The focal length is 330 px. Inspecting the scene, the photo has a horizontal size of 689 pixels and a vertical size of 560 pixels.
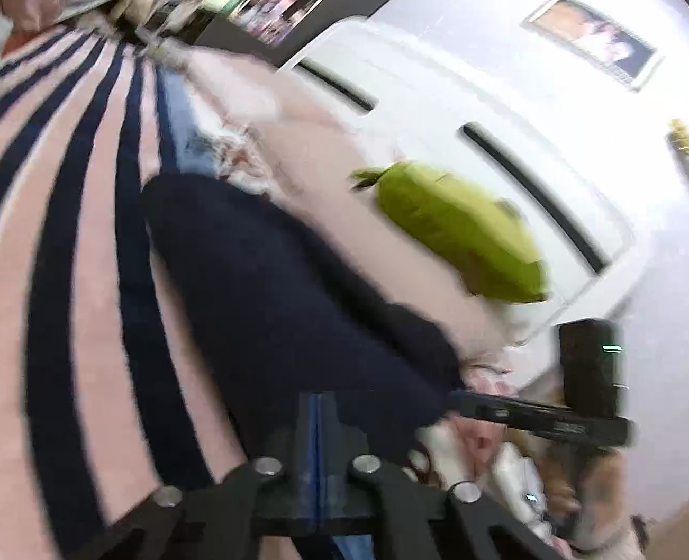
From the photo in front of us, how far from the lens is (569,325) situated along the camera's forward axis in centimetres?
24.9

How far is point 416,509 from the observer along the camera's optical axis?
0.195 ft

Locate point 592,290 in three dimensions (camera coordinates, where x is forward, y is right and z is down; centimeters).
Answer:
(58.6, 57.5, 0.5)

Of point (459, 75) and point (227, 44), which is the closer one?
point (459, 75)

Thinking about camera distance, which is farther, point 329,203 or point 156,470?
point 329,203

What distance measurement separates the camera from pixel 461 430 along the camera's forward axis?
1.236ft

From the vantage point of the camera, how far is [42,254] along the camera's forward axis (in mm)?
146

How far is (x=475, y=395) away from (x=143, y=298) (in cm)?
25.8

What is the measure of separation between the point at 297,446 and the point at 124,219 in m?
0.251

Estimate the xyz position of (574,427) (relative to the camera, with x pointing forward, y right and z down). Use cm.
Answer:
(16.7, 16.4, 9.5)

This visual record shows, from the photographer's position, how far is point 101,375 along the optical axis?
0.442 feet

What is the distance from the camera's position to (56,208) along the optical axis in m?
0.178

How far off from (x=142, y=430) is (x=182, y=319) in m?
0.093

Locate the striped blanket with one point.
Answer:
[25, 277]

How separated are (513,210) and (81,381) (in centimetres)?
64.9

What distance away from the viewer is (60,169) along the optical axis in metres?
0.207

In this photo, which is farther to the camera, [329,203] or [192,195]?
[329,203]

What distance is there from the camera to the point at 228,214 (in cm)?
24.8
